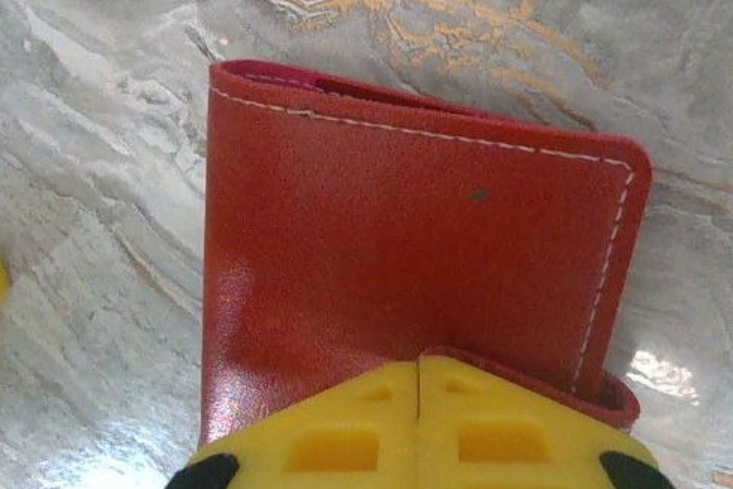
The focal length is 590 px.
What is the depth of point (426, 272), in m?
0.093
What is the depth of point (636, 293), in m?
0.101
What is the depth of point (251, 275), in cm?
10.4
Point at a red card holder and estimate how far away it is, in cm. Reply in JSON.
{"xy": [387, 225], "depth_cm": 9.2}
